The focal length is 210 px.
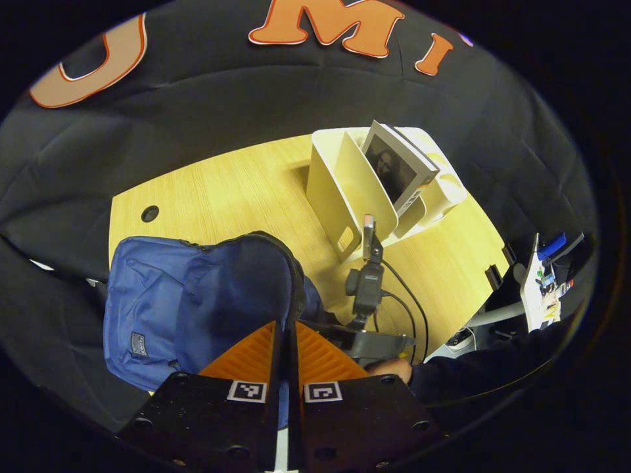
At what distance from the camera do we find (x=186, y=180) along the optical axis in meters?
0.508

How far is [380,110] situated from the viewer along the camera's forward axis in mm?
637

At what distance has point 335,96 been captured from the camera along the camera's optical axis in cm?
49.5

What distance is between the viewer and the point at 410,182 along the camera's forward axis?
35.1cm

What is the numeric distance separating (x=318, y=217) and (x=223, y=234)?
23.3 cm

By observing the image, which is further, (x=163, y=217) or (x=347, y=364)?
(x=163, y=217)

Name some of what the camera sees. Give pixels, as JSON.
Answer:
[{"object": "bookshelf", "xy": [347, 190]}]

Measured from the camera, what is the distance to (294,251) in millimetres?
465

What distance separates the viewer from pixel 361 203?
1.578 ft

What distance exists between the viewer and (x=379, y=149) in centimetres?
39.4

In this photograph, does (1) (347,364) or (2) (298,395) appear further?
(1) (347,364)

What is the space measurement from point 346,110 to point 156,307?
788 mm

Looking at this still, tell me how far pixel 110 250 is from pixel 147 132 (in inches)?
14.57

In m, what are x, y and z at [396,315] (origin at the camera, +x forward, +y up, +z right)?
(0.426, -0.200, 0.191)

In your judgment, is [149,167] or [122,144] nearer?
[122,144]

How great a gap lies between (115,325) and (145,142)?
1.548 ft

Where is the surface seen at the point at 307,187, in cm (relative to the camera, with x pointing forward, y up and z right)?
(52.4, 14.2, -1.8)

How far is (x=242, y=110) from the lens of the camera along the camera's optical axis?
16.41 inches
